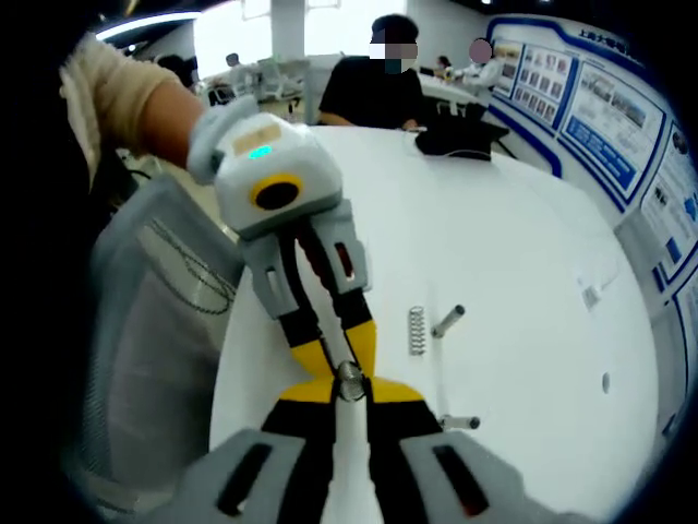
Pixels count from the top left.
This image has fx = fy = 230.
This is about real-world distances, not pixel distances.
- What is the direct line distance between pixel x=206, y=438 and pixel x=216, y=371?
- I'd say 11.2 cm.
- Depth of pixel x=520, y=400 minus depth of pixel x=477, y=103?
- Approximately -136.4 cm.
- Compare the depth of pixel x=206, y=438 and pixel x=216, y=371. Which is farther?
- I'd go with pixel x=216, y=371.
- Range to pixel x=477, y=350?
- The camera is 22.3 cm from pixel x=477, y=350.
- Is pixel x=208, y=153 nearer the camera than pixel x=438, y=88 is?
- Yes.
